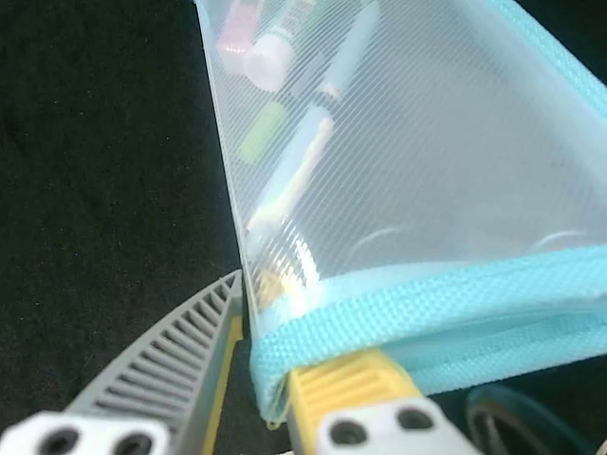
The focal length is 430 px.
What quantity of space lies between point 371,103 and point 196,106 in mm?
102

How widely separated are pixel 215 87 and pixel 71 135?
0.091 m

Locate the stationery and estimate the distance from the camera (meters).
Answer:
(285, 171), 0.170 meters

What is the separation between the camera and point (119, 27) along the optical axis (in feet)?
0.760

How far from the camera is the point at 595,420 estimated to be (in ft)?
0.818

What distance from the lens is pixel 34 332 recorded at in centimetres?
25.1

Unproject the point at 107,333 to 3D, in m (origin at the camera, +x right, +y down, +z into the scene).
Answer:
(-0.107, 0.064, 0.249)

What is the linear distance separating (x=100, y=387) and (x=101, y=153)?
18.6 cm

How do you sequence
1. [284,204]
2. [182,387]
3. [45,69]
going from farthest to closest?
[45,69] → [284,204] → [182,387]

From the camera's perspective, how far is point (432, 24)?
0.199m

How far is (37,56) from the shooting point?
9.23 inches

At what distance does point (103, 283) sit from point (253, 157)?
0.423ft

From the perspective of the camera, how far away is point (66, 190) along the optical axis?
24.1cm

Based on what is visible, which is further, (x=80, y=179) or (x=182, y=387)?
(x=80, y=179)

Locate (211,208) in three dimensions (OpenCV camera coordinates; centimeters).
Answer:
(-4.5, -0.8, 24.0)

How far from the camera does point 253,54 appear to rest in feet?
0.676

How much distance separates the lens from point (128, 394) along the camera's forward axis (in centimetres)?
8.1

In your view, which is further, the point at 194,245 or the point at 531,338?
the point at 194,245
